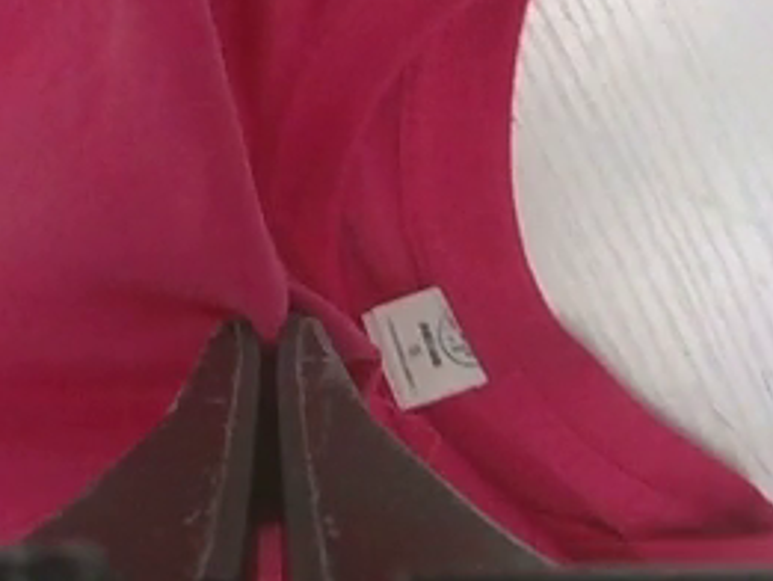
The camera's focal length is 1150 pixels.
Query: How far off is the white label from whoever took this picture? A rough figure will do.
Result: 28 centimeters
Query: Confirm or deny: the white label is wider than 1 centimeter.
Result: yes
